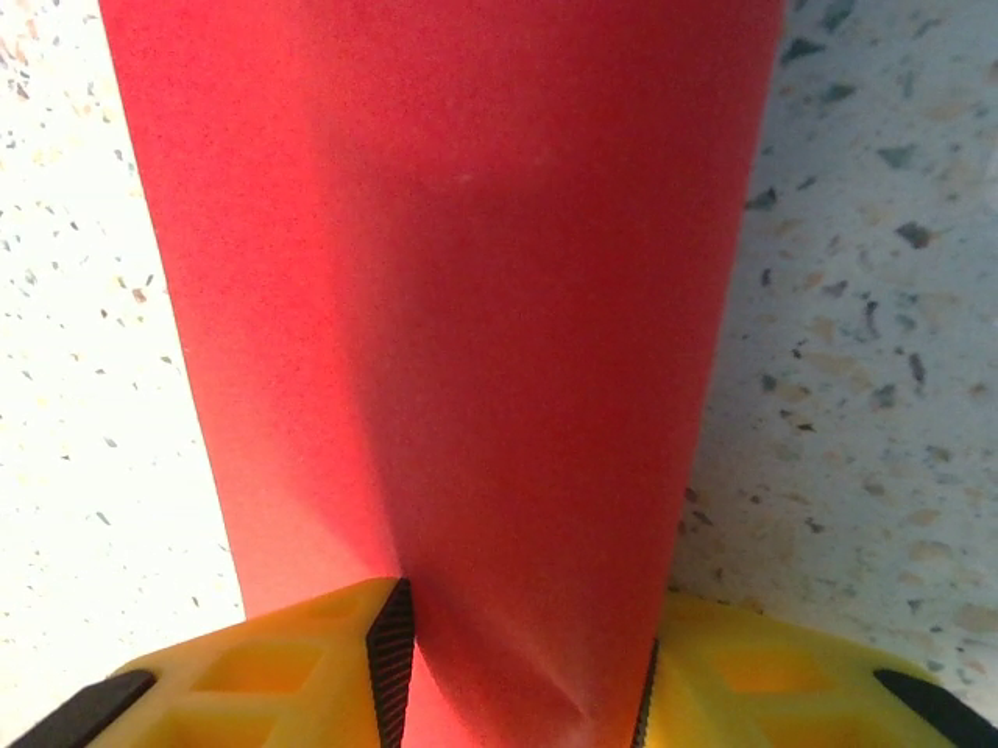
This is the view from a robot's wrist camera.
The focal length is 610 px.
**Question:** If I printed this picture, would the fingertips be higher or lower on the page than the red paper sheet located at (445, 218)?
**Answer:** lower

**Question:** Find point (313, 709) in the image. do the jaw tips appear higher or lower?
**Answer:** higher

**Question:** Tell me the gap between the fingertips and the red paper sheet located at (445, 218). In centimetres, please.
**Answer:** 5.8 cm

